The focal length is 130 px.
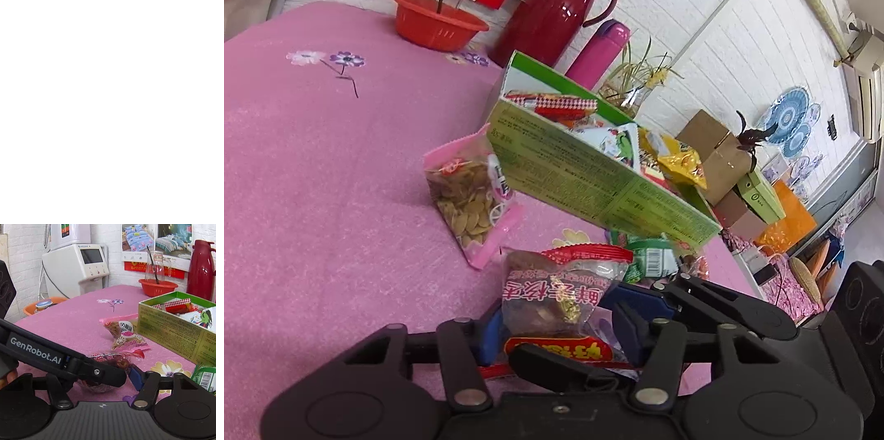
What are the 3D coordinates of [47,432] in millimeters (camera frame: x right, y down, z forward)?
(-22, 37, 33)

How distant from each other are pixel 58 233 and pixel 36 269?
0.37 m

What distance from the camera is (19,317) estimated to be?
0.87 metres

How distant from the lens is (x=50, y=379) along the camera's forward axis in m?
0.08

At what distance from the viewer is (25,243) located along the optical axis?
2.236 ft

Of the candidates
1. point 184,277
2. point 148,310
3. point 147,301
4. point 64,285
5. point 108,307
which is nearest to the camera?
point 148,310

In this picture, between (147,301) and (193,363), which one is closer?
(193,363)

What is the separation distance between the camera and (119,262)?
72.4cm

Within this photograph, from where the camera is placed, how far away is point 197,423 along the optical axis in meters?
0.03

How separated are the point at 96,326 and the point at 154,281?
0.39 metres

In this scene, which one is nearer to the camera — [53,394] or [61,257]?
[53,394]

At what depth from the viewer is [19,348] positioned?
0.06m

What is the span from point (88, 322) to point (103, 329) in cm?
5.8

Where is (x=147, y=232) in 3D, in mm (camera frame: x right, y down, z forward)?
(211, -518, 520)

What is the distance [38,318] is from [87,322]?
176mm

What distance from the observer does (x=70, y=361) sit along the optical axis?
78 mm

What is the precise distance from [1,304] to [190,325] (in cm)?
26.5

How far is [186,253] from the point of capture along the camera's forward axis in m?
0.46

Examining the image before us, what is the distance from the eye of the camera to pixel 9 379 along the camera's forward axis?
3.88 inches

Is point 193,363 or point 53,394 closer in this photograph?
point 53,394

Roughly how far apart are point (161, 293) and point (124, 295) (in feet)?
0.52

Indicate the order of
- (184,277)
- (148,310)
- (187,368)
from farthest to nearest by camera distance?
(184,277) > (148,310) > (187,368)

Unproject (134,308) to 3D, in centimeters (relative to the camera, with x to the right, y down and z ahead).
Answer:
(8.6, -7.5, 41.1)
